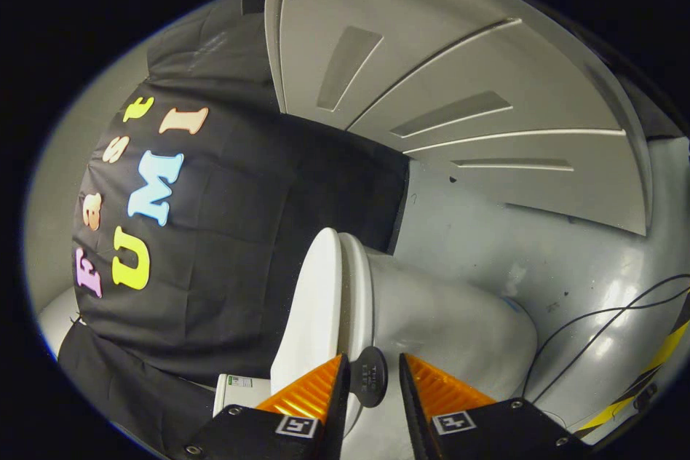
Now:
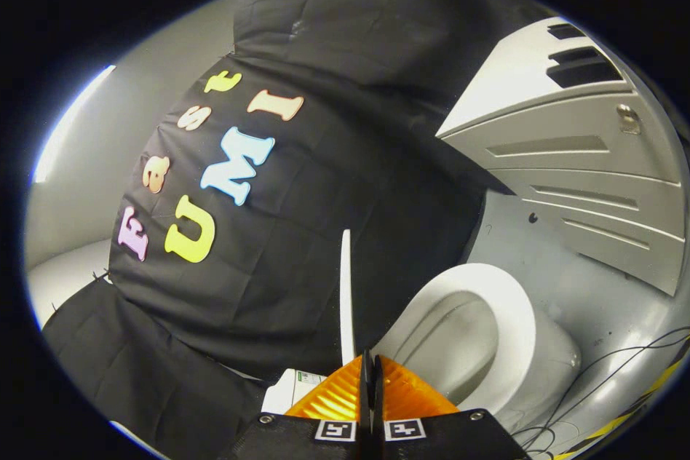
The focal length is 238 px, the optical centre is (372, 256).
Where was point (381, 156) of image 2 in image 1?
[285, 147]
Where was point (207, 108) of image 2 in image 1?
[126, 137]
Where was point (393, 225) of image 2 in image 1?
[310, 214]
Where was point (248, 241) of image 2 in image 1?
[177, 257]
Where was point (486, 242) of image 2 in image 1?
[413, 212]
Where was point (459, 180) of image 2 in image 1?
[377, 155]
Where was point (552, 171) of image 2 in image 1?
[381, 101]
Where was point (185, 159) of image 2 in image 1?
[113, 192]
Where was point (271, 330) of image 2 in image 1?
[221, 341]
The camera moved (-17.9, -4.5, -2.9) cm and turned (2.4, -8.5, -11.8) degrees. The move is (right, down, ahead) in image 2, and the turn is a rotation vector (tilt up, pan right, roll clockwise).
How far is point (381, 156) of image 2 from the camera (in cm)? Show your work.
Match in image 1: (285, 147)
Lens distortion: too large to triangulate
Depth by eye ≈ 105.9 cm
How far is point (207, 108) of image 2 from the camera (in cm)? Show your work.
Match in image 1: (126, 137)
Lens distortion: too large to triangulate
Depth by eye ≈ 80.7 cm
